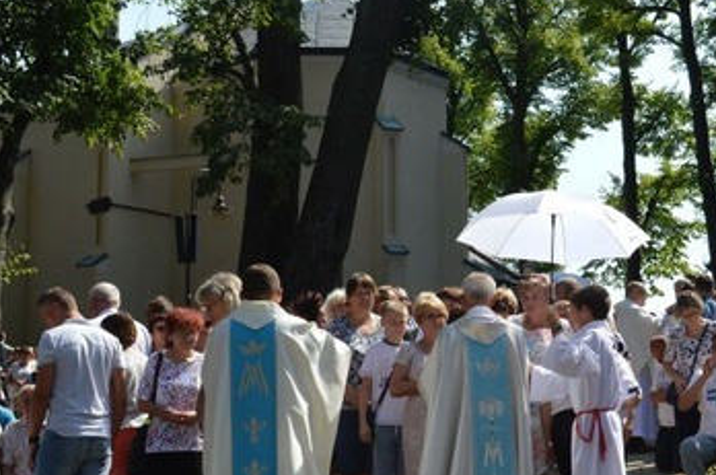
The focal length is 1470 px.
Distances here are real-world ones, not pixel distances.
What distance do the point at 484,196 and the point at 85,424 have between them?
4228cm

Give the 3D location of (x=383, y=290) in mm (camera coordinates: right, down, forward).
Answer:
(215, 446, 12329)

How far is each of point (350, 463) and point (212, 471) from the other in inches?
132

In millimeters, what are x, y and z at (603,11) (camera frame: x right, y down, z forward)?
(7193, -6628, 43132)

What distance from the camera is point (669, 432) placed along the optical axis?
1559 centimetres

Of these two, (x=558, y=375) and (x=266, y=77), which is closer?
(x=558, y=375)

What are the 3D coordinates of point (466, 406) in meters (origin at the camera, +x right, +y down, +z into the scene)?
(0.74, 1.16, 10.04)

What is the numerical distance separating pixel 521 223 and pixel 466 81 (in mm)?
35137

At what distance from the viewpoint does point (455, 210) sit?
44.8 meters

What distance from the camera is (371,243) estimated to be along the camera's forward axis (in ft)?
136

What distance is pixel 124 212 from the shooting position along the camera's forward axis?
140 feet

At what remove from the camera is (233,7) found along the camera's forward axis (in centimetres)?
2068

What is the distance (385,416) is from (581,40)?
3741 centimetres

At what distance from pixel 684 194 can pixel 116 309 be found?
133 ft

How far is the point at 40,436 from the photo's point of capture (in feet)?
34.3

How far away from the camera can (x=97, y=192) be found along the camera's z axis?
4258 centimetres

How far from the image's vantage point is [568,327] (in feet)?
36.7

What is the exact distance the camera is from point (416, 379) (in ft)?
36.2

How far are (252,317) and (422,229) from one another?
3446cm

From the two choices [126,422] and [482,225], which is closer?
[126,422]

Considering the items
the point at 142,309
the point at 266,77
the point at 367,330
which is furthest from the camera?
the point at 142,309

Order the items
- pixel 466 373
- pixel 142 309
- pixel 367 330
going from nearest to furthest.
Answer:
pixel 466 373, pixel 367 330, pixel 142 309

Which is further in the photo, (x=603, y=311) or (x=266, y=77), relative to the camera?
(x=266, y=77)
